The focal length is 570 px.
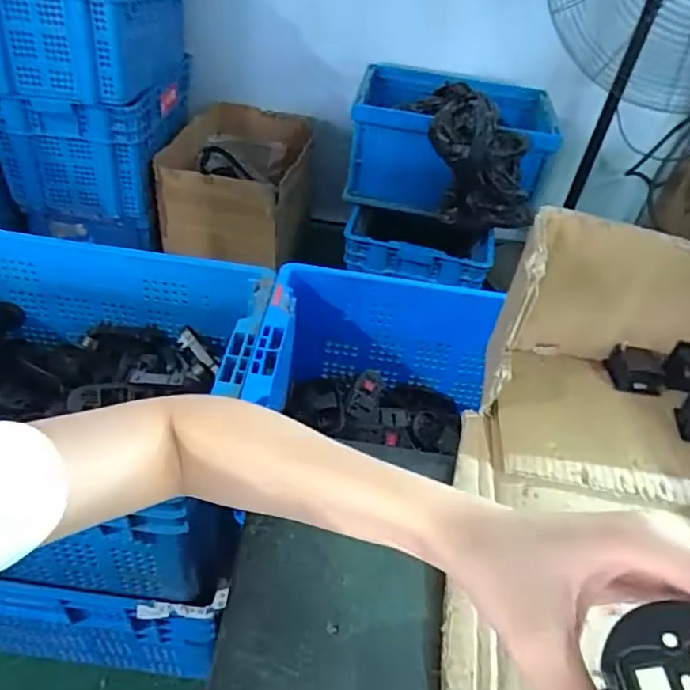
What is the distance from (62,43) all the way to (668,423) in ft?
4.498

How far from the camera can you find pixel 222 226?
1.591m

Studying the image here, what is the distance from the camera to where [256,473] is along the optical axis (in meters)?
0.317

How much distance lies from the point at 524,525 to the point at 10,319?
929 mm

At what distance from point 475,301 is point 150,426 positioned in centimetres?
62.0

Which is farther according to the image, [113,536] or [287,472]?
[113,536]

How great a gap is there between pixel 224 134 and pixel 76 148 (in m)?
0.576

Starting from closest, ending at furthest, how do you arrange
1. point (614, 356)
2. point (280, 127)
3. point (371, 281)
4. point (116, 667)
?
point (614, 356) < point (371, 281) < point (116, 667) < point (280, 127)

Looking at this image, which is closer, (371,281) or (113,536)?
(113,536)

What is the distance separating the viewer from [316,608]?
343 mm

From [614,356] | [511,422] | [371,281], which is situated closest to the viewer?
[511,422]

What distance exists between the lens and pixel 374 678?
31.9 centimetres

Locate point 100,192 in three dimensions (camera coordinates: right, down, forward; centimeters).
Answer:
(-63.6, -39.6, 147.9)

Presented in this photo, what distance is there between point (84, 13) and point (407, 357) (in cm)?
100.8

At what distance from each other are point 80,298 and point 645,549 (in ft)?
2.914

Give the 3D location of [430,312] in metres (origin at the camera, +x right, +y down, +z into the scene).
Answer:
(0.131, -0.051, 0.879)

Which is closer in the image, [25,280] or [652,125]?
[25,280]

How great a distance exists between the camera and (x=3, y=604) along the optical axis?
0.784 metres

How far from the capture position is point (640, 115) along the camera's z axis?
1.552 m

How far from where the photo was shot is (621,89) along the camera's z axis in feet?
4.971

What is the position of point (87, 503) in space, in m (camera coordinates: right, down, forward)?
(-0.135, 0.083, 0.300)

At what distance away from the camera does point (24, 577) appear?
74.2cm

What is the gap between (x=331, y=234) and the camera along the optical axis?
6.960 feet
